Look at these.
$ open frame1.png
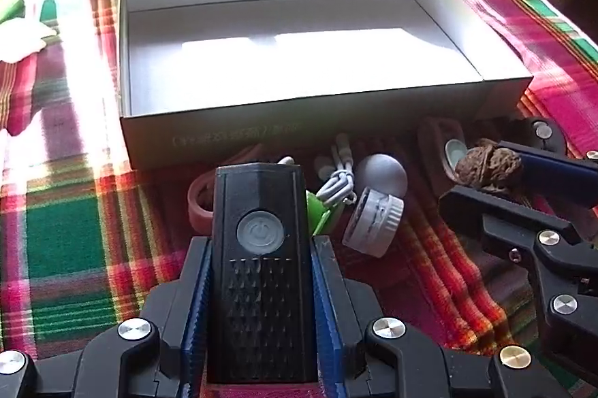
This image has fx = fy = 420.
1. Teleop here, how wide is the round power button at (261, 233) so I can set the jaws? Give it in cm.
approx. 1.3 centimetres
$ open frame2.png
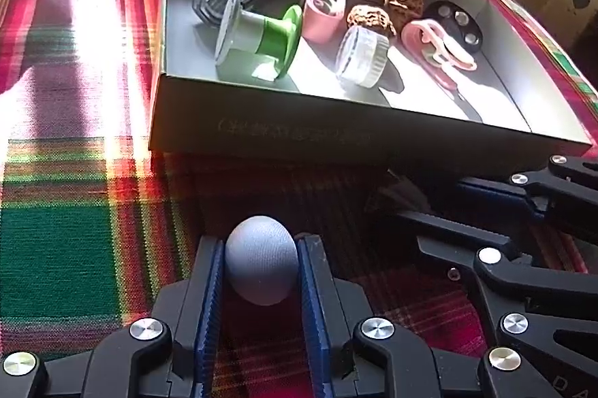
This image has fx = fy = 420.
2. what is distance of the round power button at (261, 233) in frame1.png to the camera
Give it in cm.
approx. 11.1 centimetres
